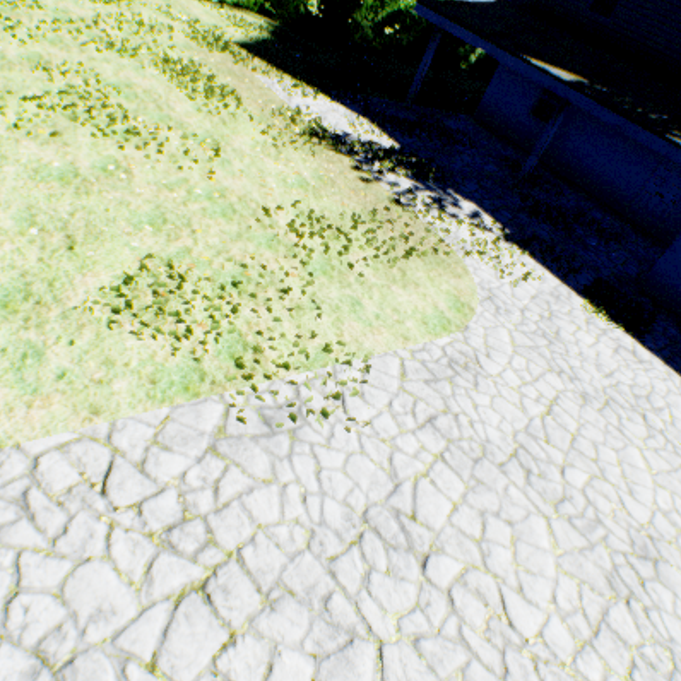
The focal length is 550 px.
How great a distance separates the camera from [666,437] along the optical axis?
25.8ft

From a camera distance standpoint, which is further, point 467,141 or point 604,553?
point 467,141

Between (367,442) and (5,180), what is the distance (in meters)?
5.59

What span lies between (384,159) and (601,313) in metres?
5.99

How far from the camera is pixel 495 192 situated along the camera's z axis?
14013mm

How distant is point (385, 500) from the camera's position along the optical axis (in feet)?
17.3

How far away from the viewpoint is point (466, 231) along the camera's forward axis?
1120cm

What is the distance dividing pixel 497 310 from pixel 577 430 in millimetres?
2521

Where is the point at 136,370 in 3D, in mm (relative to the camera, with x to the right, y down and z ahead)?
(-1971, 279, 5432)

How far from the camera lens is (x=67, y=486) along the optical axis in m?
4.34

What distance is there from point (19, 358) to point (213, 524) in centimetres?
235

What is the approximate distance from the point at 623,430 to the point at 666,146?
7404 millimetres

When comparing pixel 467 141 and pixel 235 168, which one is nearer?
pixel 235 168

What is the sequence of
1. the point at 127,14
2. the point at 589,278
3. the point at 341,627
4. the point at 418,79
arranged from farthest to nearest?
the point at 418,79 > the point at 127,14 > the point at 589,278 > the point at 341,627

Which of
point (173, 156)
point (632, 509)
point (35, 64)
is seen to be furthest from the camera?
point (35, 64)

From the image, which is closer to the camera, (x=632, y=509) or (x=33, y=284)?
(x=33, y=284)

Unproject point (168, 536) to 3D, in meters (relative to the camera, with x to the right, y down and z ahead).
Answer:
(-1.30, 1.49, 4.31)

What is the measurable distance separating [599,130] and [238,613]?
18.3 metres

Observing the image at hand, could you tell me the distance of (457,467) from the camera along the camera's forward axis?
5923 millimetres

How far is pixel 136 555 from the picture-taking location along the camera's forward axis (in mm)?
4129

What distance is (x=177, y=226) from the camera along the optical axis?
7586 millimetres

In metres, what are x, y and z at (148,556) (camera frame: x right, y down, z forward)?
(-1.40, 1.58, 4.15)

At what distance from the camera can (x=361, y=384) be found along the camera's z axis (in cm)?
642
